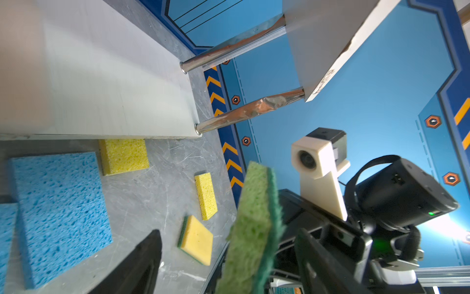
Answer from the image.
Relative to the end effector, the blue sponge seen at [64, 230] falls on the left.
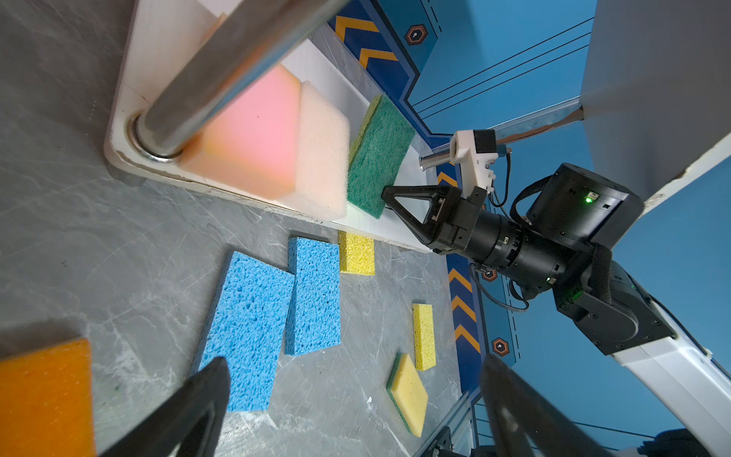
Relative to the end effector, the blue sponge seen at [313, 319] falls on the left.
